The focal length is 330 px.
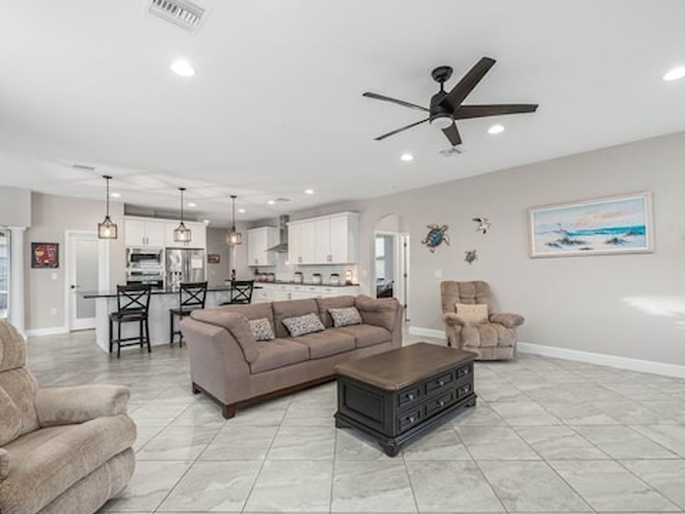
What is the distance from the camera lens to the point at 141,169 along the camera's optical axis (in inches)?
191

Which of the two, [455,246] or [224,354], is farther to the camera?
[455,246]

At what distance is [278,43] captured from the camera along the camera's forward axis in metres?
2.16

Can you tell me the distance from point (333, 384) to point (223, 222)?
7.53 m

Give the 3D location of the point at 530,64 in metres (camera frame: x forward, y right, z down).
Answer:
(2.37, 1.34, -1.36)

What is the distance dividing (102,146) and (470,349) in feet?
16.5

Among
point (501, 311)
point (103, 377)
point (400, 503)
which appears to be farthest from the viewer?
point (501, 311)

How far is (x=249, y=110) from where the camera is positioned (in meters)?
3.05

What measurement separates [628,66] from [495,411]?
2891 mm

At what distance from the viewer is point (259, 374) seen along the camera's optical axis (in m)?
3.09

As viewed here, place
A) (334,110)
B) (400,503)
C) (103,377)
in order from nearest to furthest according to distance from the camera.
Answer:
(400,503) < (334,110) < (103,377)

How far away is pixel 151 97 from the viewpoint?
2835 millimetres

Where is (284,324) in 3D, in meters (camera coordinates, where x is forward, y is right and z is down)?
(3.85, -0.65, 0.79)

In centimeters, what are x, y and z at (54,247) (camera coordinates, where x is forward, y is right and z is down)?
(663, -549, -16)

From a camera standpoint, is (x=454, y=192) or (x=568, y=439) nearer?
(x=568, y=439)

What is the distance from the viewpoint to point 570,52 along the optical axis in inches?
87.5

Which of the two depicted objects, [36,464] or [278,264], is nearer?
[36,464]

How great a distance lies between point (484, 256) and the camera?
523cm

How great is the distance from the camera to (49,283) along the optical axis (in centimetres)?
664

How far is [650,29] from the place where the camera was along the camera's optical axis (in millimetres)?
2012

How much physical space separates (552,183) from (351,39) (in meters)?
3.71

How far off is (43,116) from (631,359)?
6.71 m

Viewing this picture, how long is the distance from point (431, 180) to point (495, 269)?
1.79 metres
